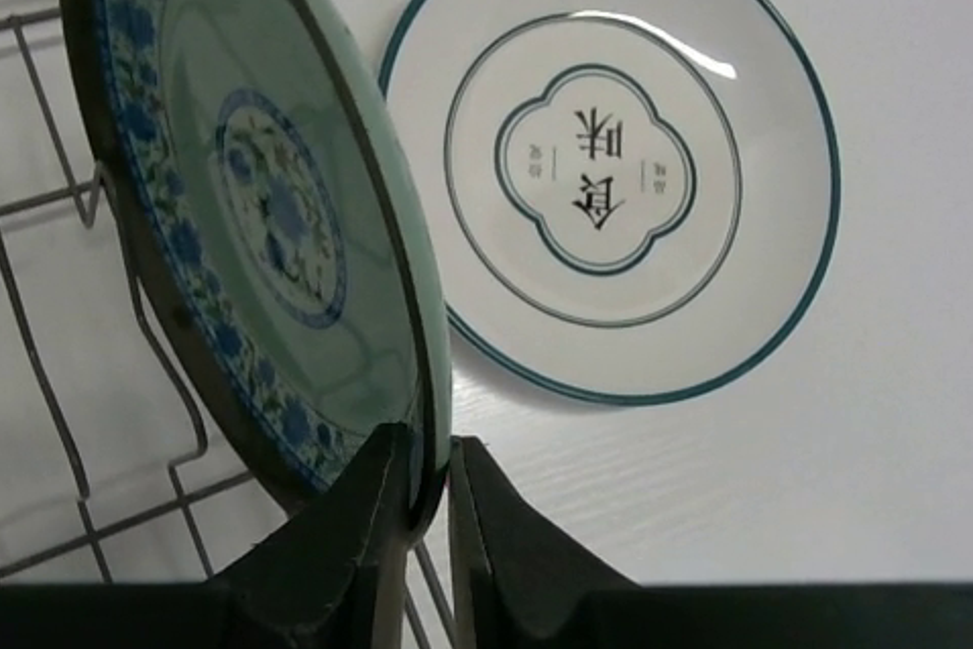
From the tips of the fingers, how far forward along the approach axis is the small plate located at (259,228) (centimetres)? About 6.1 centimetres.
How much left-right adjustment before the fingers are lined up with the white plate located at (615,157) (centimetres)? Right: 8.1 centimetres.
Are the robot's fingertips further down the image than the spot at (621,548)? No.
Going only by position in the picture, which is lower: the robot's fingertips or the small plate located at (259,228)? The robot's fingertips.
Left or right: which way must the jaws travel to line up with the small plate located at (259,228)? Left.
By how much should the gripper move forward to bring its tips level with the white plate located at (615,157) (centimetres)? About 19.8 centimetres.
